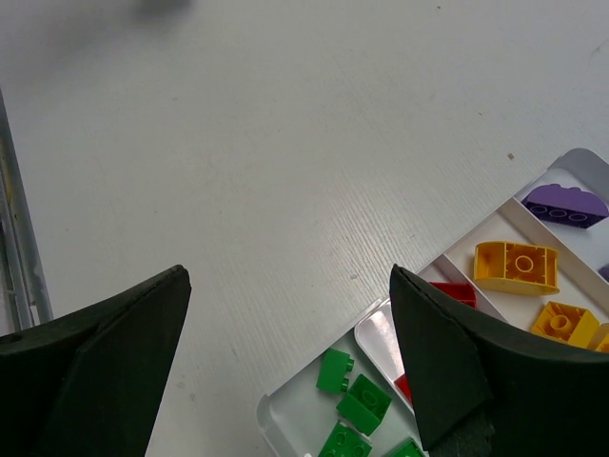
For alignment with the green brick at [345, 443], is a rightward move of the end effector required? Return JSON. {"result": true}
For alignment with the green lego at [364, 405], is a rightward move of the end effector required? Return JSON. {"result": true}
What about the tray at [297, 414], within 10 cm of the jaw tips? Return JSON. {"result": false}
